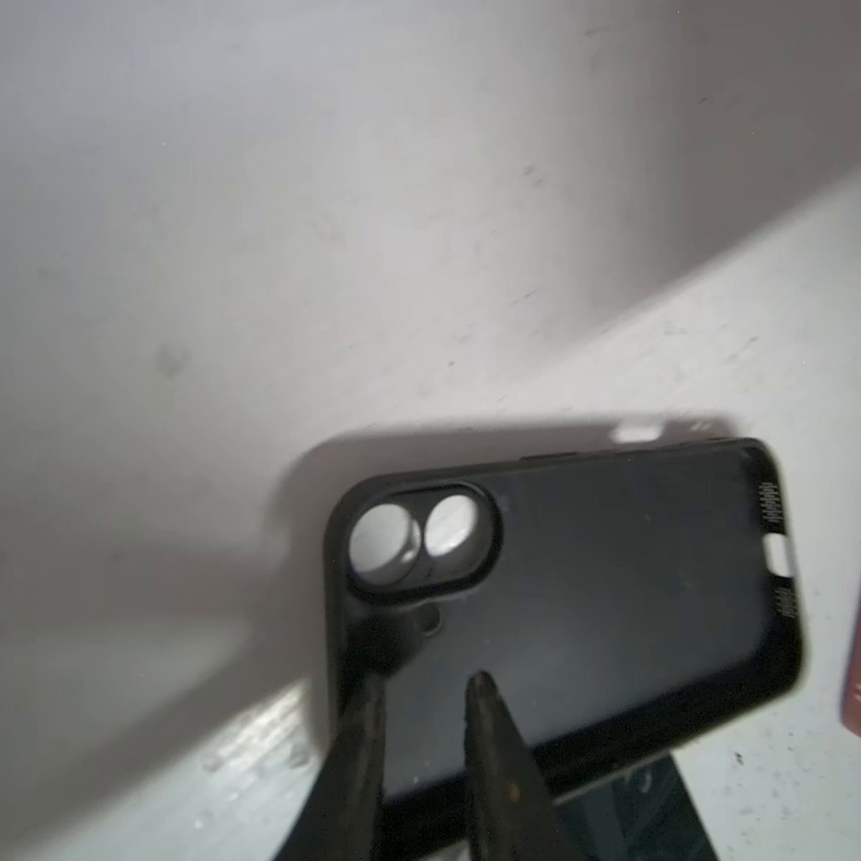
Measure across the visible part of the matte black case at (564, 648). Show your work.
Real size: about 8.4 cm
Edge pixels: (539, 458), (583, 787)
Size in the image = sqrt((583 - 539)^2 + (787 - 458)^2) = 332 px
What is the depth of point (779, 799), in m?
0.198
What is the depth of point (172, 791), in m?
0.093
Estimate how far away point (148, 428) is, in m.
0.085
